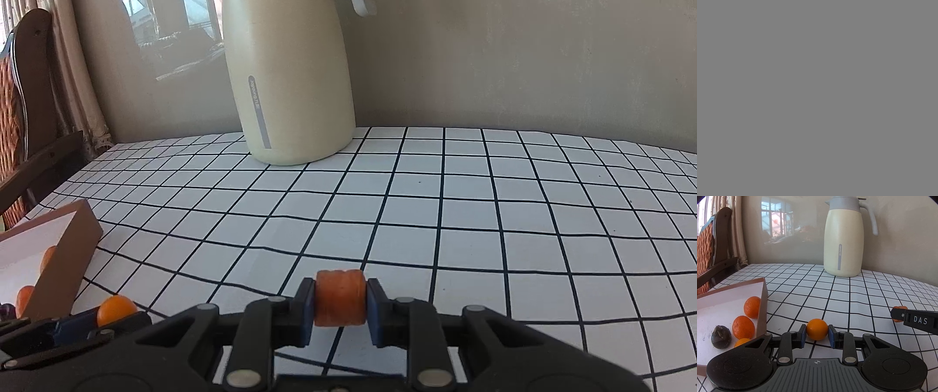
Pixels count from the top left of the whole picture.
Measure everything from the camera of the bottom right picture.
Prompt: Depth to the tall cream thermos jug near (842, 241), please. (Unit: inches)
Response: Approx. 11.0 in

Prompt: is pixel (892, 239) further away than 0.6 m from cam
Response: No

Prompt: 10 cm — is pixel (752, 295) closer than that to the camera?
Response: No

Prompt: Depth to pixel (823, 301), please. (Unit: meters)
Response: Approx. 0.241 m

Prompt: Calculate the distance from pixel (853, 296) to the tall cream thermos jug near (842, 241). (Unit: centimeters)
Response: Approx. 16.0 cm

